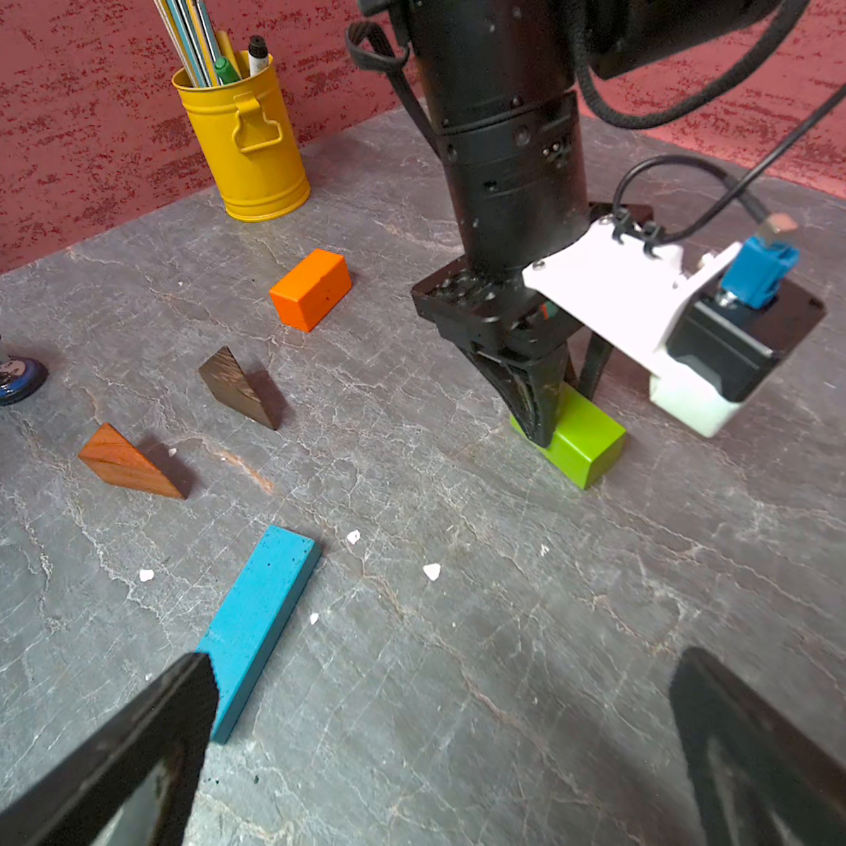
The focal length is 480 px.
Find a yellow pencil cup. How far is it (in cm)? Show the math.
Location: (240, 118)
Edges: (202, 151), (290, 125)
Apparent span = √((290 − 202)² + (151 − 125)²) = 92 px
True span ≈ 8.6 cm
Distance from the camera = focal length × true span / apparent span = 480 × 8.6 / 92 = 44.9 cm
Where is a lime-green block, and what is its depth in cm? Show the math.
Location: (587, 438)
Edges: (555, 465), (599, 409)
Apparent span = √((599 − 555)² + (465 − 409)²) = 71 px
True span ≈ 3.8 cm
Distance from the camera = focal length × true span / apparent span = 480 × 3.8 / 71 = 25.7 cm
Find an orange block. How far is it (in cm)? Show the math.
Location: (314, 286)
Edges: (281, 319), (343, 257)
Apparent span = √((343 − 281)² + (319 − 257)²) = 88 px
True span ≈ 6.7 cm
Distance from the camera = focal length × true span / apparent span = 480 × 6.7 / 88 = 36.5 cm
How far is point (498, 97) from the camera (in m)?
0.168
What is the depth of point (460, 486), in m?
0.278
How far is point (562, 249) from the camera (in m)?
0.200
